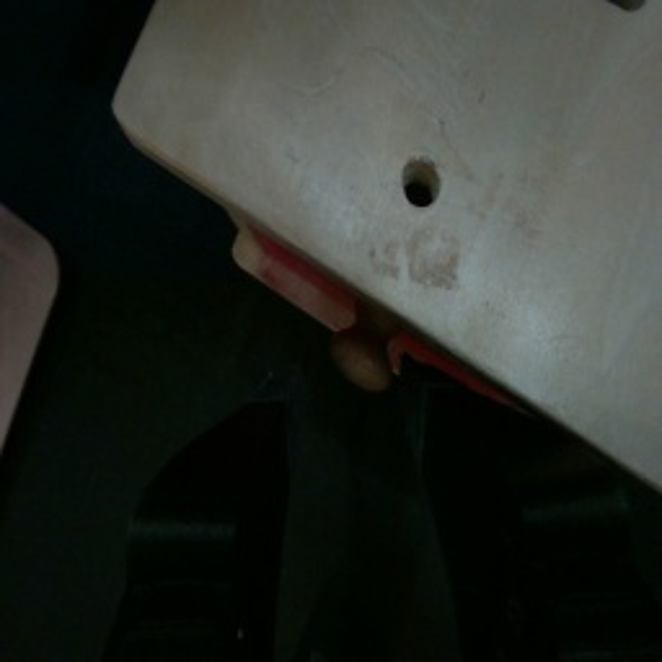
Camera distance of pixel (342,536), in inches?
Approximately 7 in
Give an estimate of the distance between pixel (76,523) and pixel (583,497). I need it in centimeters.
Approximately 20 cm
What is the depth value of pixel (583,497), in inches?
Approximately 3 in
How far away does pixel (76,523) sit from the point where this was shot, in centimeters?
Approximately 18 cm
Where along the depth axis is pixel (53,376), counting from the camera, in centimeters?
Approximately 19 cm
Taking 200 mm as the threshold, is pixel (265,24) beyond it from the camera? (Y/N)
N
